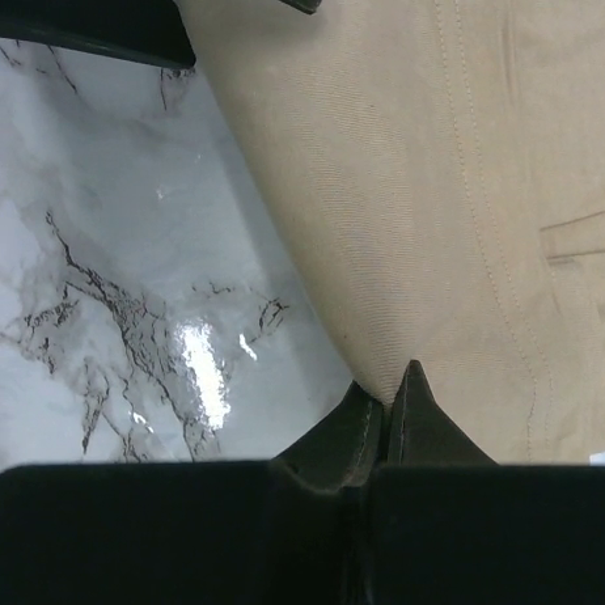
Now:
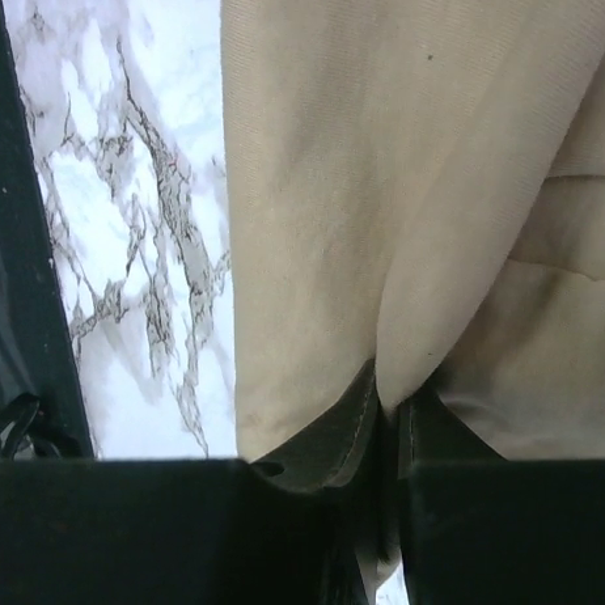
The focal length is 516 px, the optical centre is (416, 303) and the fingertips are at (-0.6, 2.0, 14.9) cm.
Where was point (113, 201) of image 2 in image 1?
[53, 376]
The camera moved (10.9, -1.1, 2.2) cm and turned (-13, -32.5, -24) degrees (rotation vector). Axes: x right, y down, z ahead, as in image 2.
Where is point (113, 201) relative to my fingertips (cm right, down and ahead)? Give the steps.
In image 1: (53, 376)
Lens distortion: small
Corrected for the turn = (53, 376) rotated by (13, 32.5, 24) degrees = (408, 183)
Shift in x = 408 - 113 = 295 px
Pixels from centre = 408 - 416 = -8 px
Depth = (focal length * move right - pixels from centre * move ahead) / shift = (516 * 10.9 - (-8) * 2.2) / 295 = (5624.4 - (-17.6)) / 295 = 5642 / 295 = 19.1 cm
Right of the camera: about -11.4 cm
Down from the camera: about -3.9 cm
Offset = (right, down, depth) - fingertips = (-11.4, -3.9, 19.1) - (-0.6, 2.0, 14.9) = (-10.8, -5.9, 4.2) cm
Would closing now pinch that exact spot? no
